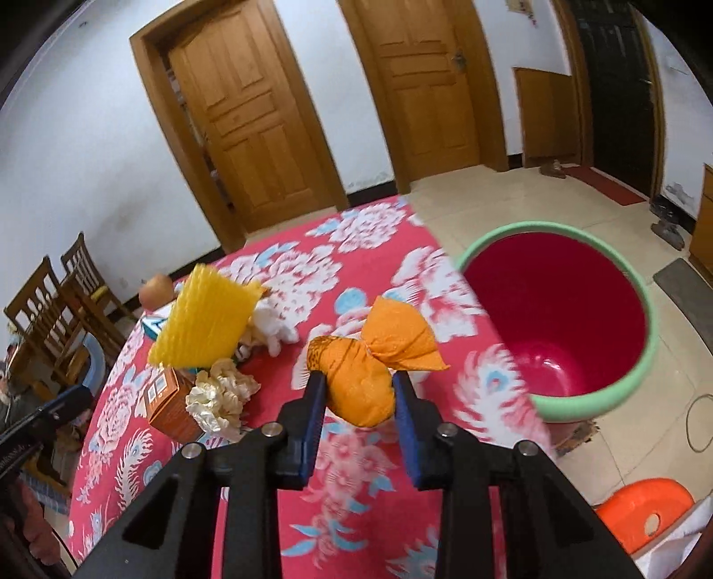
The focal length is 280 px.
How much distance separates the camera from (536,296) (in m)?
0.337

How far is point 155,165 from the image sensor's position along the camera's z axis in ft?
4.240

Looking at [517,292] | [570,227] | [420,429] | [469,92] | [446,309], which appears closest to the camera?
[420,429]

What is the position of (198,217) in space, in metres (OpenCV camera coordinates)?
(-1.135, -0.661, 1.640)

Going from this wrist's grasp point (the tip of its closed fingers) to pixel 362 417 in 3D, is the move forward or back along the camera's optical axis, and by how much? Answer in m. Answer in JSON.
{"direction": "back", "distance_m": 0.022}

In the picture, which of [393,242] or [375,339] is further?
[393,242]

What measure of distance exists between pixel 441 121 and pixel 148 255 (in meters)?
2.544

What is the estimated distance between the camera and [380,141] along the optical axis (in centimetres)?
155.1

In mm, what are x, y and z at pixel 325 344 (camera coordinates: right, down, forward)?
(-16, 17, 134)

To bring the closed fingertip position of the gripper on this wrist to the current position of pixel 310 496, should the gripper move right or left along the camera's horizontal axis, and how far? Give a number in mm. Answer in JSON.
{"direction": "left", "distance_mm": 31}

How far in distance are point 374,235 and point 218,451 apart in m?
0.327

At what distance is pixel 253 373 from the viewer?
23.4 cm

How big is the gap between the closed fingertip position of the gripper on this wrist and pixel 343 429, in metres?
0.065

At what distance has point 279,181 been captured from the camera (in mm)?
1851

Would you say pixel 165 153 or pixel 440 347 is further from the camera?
pixel 165 153

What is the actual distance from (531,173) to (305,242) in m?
2.154

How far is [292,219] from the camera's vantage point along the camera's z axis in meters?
2.050

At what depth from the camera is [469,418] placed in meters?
0.154

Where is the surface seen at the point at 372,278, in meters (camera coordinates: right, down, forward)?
(0.016, -0.032, 0.286)

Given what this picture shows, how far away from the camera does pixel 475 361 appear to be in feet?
0.597

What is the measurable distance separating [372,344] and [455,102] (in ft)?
7.596

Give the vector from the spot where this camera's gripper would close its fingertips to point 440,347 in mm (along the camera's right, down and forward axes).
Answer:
(62, -8, 72)

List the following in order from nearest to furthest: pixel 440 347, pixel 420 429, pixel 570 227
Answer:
pixel 420 429 → pixel 440 347 → pixel 570 227

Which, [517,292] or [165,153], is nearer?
[517,292]

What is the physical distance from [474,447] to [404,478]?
0.095 meters

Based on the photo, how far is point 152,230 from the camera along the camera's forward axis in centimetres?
158.4

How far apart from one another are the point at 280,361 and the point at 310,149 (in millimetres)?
1875
